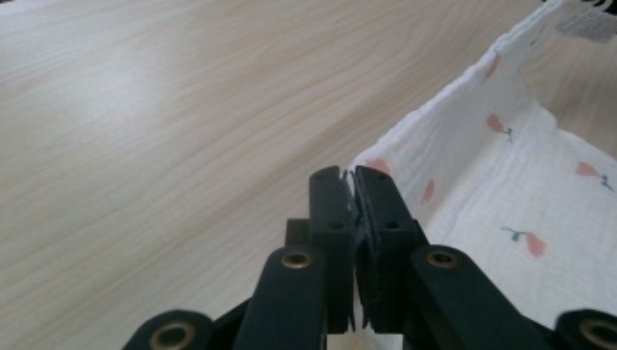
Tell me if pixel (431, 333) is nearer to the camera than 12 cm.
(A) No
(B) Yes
(B) Yes
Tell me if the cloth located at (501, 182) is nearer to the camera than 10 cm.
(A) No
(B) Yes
(A) No
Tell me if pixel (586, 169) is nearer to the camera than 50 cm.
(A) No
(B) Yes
(B) Yes
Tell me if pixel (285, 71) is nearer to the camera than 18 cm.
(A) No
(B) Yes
(A) No
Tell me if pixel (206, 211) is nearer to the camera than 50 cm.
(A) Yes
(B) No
(A) Yes
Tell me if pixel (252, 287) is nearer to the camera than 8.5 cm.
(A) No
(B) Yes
(A) No
